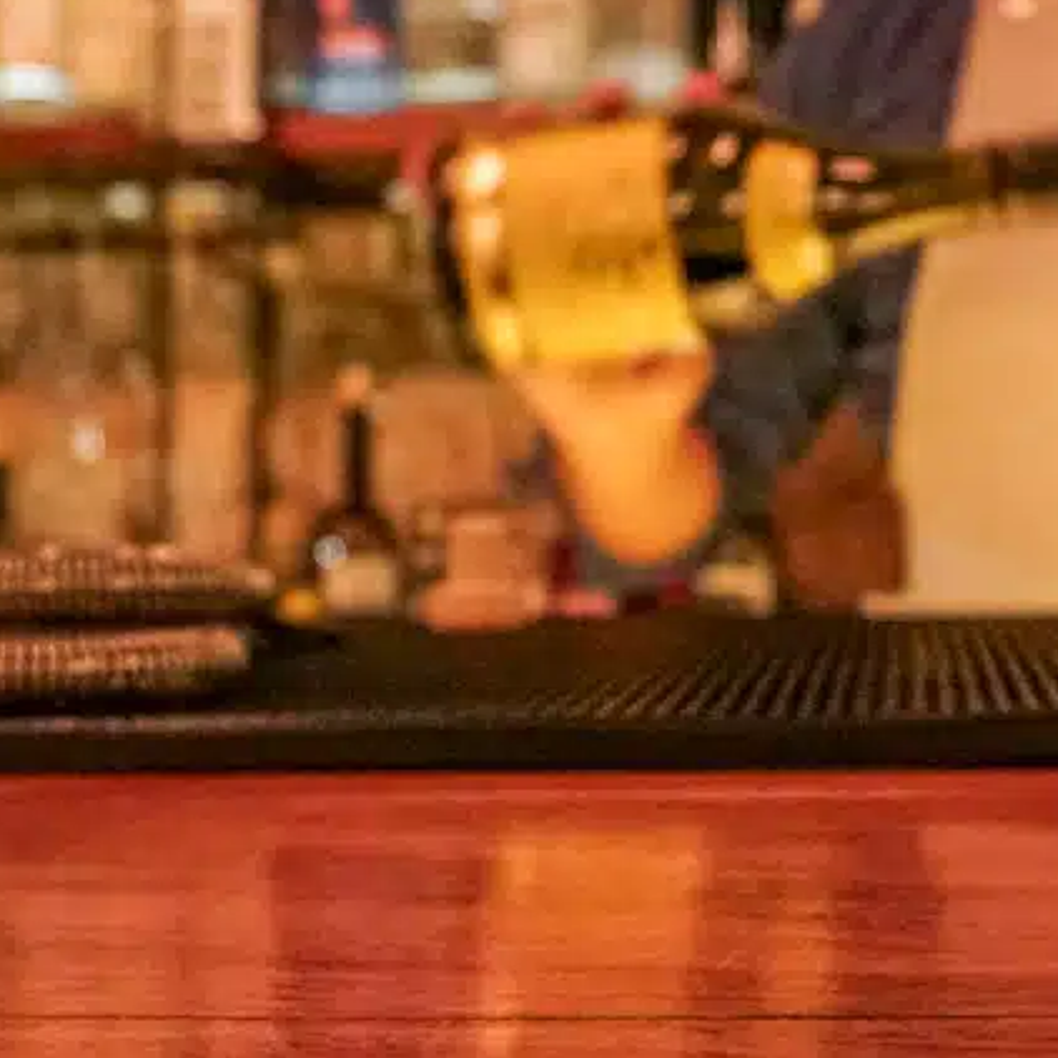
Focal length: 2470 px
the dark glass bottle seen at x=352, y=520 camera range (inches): 48
